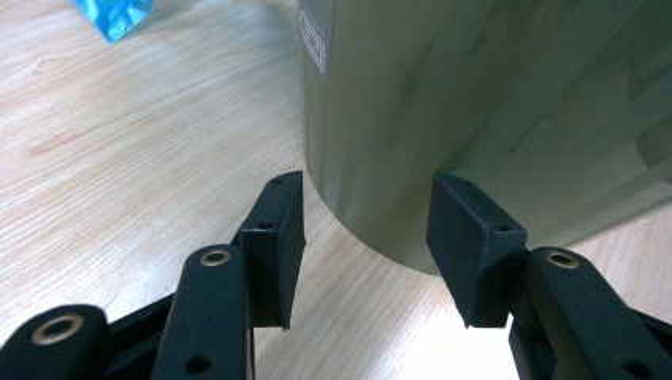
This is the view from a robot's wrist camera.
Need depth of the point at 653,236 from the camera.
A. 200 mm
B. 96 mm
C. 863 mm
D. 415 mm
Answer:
A
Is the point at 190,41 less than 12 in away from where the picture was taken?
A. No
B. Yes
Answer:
B
